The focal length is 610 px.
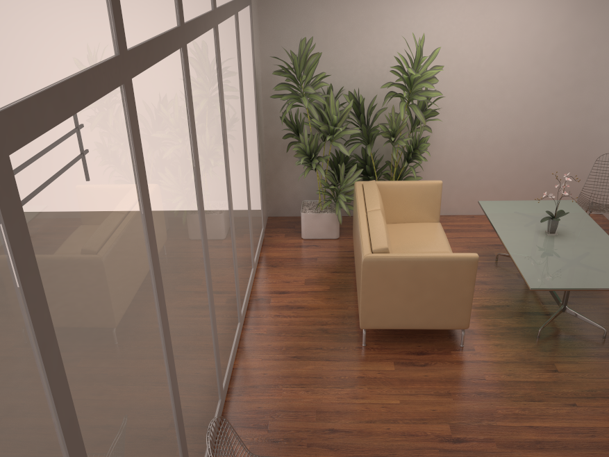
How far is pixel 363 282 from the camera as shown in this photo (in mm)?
4679

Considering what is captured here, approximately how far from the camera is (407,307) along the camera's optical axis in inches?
187

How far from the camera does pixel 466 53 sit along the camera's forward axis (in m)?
6.79

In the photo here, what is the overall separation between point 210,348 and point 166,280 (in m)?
1.11

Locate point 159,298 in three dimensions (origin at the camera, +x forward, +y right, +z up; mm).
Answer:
(2665, -639, -309)

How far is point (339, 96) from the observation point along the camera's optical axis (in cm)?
682

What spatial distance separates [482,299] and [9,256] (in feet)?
15.7

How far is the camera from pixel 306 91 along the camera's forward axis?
617 centimetres

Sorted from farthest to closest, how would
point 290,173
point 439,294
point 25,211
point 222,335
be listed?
point 290,173 → point 439,294 → point 222,335 → point 25,211

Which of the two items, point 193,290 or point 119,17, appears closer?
point 119,17

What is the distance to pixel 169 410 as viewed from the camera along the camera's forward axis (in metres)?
2.81

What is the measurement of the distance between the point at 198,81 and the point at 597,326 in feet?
12.0

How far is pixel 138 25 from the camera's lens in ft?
8.27

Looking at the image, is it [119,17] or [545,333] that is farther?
[545,333]

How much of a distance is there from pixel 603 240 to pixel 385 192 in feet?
6.53

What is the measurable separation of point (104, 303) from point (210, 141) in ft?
6.87

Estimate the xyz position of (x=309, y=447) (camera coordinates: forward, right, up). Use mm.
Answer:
(3834, 33, -1412)

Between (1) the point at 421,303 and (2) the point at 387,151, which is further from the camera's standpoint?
(2) the point at 387,151

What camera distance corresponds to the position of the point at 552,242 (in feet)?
17.6

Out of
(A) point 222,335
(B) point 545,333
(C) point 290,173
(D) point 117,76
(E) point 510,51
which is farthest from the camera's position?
(C) point 290,173

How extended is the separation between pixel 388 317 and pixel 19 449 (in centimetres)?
363

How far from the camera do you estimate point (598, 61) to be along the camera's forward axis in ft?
22.2

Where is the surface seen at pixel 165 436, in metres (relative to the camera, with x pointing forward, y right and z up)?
(2.72, -0.64, -0.96)
